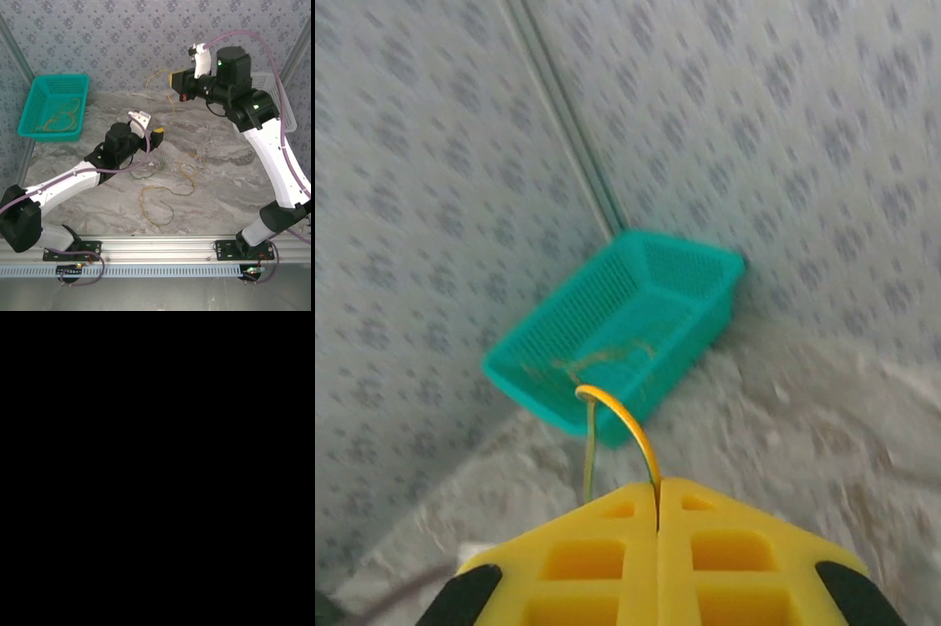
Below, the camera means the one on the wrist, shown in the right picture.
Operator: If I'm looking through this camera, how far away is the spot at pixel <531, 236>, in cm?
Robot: 81.7 cm
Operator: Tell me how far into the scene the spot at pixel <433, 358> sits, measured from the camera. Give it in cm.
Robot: 76.3 cm
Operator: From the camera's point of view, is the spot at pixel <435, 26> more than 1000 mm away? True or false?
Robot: false
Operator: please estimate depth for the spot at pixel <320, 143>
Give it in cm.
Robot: 59.6 cm
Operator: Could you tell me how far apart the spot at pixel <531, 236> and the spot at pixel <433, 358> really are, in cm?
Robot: 23.7 cm
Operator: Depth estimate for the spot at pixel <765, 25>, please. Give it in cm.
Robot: 47.8 cm
